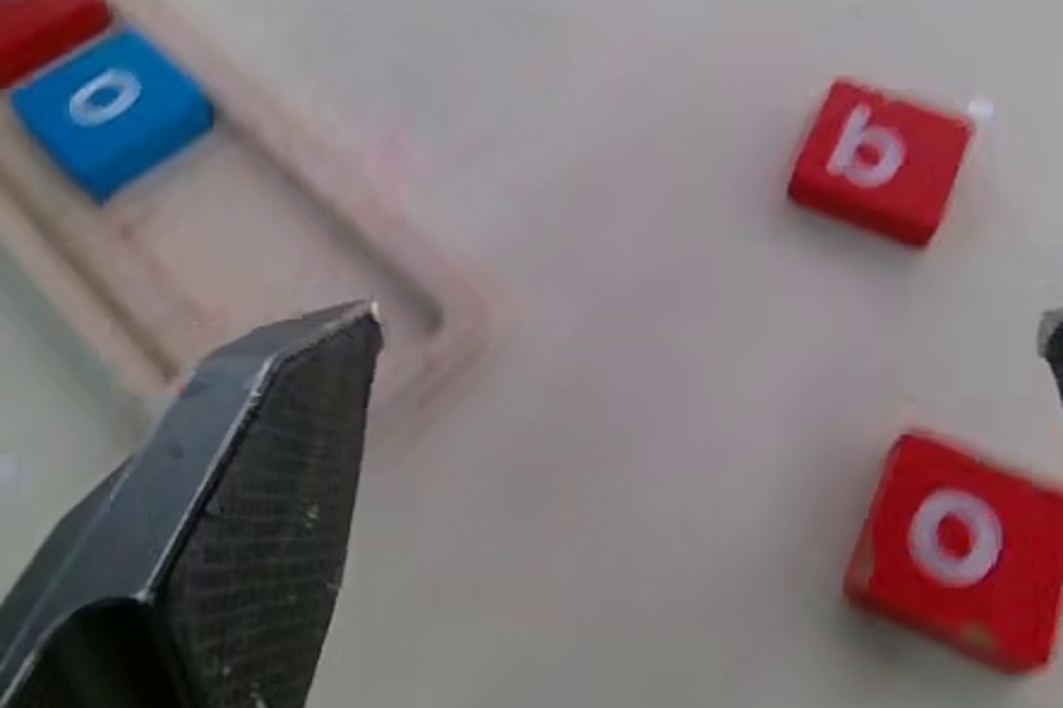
If the blue tile located at (x=116, y=111) had to go to where the red tile located at (x=13, y=10) is, what would the move be in the camera's left/right, up/down and forward/back directions? 3.1 cm left, then 2.6 cm up, then 1.5 cm forward.
With the gripper camera view in mind, would the blue tile located at (x=116, y=111) be wider than 2 cm? Yes.
